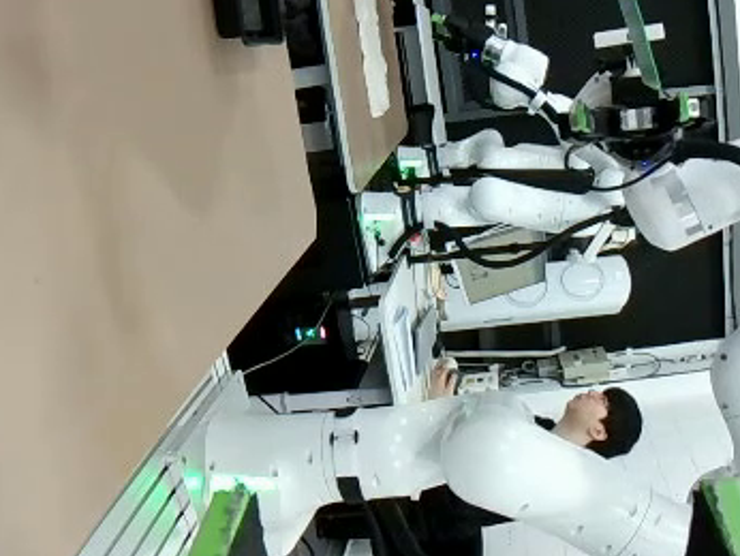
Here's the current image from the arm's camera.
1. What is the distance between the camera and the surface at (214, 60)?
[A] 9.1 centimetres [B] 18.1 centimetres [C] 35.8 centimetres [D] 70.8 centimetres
D
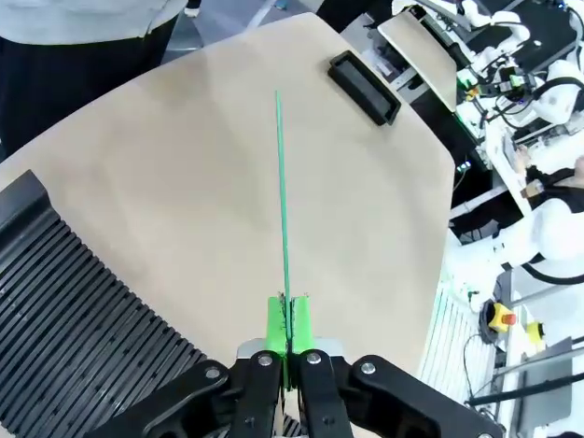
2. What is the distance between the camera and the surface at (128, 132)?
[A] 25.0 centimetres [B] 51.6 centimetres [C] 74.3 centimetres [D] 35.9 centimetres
D
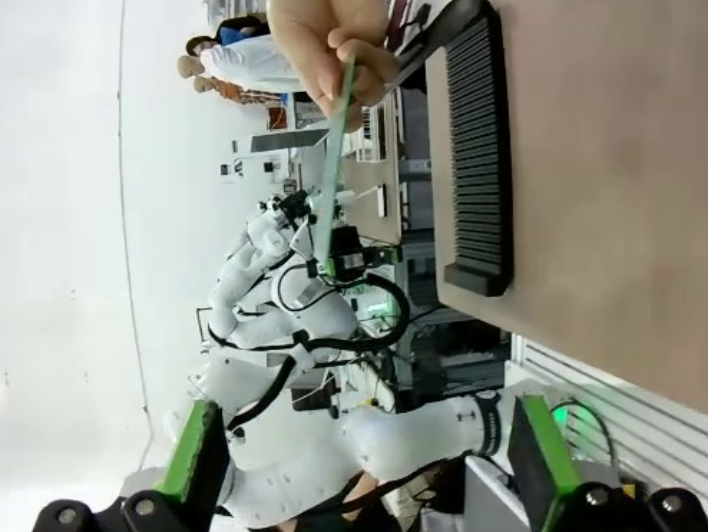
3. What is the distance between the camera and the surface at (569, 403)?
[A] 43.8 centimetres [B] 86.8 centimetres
B
